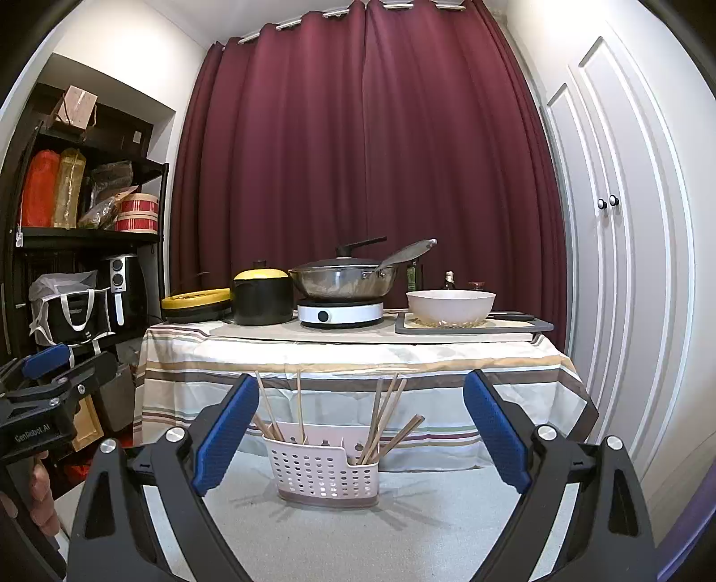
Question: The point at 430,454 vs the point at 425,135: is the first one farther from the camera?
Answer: no

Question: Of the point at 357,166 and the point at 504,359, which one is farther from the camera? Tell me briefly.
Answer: The point at 357,166, by depth.

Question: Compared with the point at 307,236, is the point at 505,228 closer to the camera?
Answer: yes

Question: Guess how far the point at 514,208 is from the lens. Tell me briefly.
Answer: Roughly 0.888m.

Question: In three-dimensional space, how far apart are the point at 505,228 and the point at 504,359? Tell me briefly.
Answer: Looks like 0.663m.

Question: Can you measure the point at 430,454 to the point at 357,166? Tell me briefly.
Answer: Just about 1.033m.

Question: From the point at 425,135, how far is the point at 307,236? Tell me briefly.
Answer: approx 0.660m

